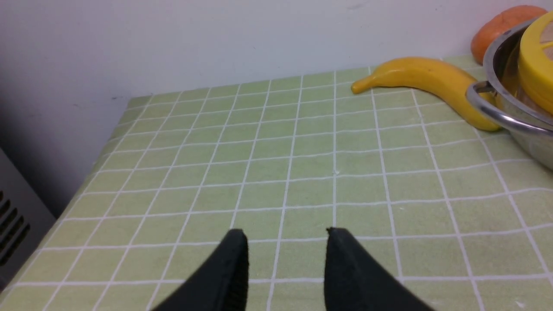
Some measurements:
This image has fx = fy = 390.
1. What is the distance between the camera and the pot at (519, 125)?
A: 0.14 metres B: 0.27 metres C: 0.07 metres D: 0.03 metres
B
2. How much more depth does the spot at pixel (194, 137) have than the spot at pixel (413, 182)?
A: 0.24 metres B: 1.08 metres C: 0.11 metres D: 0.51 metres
C
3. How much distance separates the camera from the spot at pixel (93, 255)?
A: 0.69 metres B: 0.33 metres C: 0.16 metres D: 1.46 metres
B
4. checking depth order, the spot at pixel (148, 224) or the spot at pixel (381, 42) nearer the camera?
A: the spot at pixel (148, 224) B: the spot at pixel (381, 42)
A
